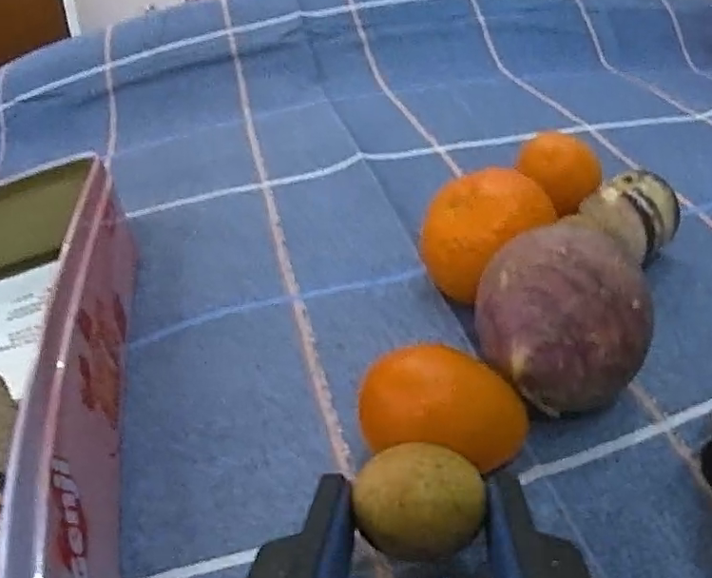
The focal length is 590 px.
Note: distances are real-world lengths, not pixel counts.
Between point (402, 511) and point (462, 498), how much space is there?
12mm

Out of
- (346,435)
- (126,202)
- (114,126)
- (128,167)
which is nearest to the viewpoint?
(346,435)

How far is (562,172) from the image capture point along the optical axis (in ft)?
0.708

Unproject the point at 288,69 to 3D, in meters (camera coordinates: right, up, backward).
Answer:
(-0.047, 0.147, -0.370)

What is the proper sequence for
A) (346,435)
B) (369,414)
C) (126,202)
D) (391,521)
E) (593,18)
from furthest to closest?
(593,18) → (126,202) → (346,435) → (369,414) → (391,521)

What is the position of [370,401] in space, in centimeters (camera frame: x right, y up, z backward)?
(0.3, -2.6, -13.4)

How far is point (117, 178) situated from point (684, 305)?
0.286 meters

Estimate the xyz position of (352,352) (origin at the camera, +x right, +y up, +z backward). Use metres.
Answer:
(-0.001, -0.020, -0.180)

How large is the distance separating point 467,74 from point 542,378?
0.973ft

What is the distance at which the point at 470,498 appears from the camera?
105 mm

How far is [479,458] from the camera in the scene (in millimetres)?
128

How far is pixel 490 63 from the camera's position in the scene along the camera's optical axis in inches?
15.14

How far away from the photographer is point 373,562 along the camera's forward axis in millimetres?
124

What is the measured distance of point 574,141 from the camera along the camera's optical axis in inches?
8.77

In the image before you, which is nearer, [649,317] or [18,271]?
[649,317]

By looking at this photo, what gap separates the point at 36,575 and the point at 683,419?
0.167 meters

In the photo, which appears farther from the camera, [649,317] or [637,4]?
[637,4]

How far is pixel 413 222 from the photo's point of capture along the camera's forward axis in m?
0.234

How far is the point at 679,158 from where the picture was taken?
0.266 m

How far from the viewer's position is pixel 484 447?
0.419 feet

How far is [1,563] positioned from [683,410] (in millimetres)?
175

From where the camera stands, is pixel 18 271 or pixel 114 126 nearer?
pixel 18 271
